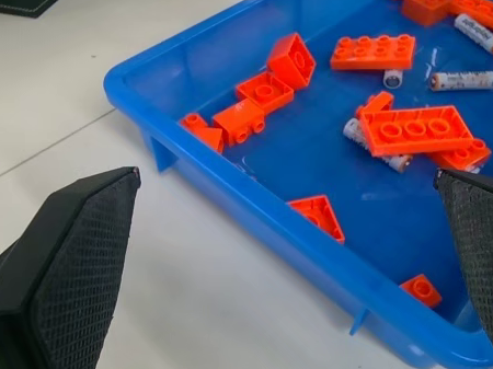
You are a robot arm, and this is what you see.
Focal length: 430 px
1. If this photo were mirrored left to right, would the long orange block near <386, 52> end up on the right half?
no
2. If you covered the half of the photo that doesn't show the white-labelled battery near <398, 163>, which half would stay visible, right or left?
right
